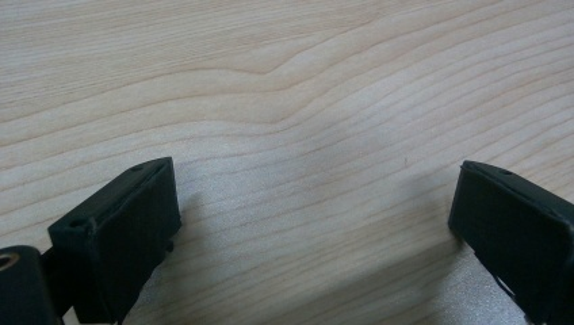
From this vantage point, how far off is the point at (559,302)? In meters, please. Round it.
0.06 meters

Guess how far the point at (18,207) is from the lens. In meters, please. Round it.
0.10 meters

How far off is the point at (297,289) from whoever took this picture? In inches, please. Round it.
4 inches

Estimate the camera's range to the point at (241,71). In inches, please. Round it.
5 inches

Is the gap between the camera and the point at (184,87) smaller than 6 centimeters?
Nope

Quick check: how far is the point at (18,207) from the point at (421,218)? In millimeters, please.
144 millimeters

